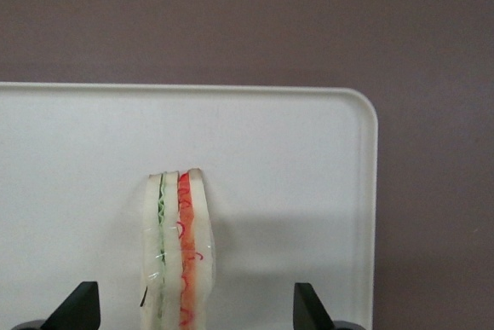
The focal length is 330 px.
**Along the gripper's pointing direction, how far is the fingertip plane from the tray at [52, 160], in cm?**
roughly 12.8 cm

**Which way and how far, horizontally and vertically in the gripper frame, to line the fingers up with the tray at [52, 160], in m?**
left: 0.134 m; up: 0.050 m

